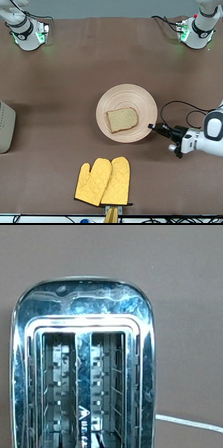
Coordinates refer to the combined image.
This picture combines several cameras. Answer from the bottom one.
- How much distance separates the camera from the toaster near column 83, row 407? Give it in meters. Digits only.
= 0.441
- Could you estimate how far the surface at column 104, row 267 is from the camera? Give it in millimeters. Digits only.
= 620
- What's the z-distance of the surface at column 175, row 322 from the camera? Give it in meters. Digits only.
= 0.629
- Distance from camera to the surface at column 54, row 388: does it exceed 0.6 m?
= No
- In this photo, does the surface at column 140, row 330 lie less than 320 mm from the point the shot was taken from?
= No
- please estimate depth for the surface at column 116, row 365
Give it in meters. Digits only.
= 0.457
